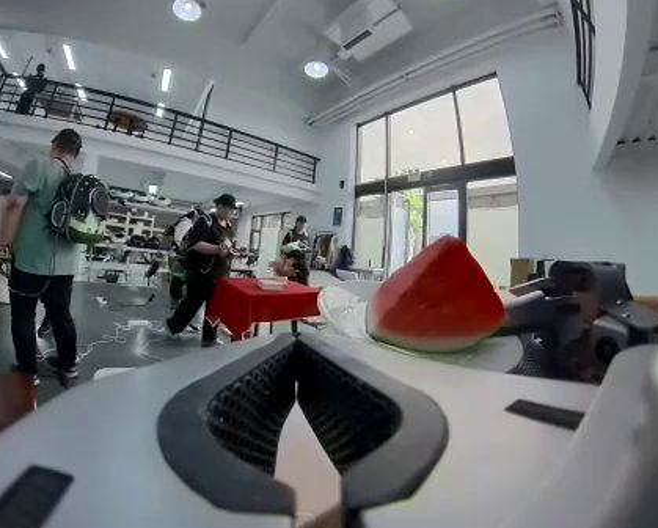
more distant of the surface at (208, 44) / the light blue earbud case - Not visible
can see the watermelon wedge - Yes
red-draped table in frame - Yes
